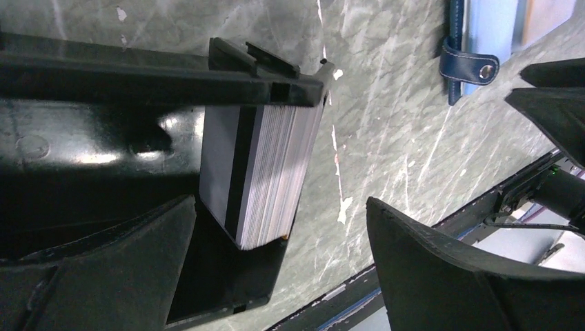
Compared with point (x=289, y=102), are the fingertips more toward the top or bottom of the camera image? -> bottom
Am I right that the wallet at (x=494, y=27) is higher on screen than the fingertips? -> yes
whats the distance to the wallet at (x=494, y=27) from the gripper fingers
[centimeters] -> 21.7 centimeters
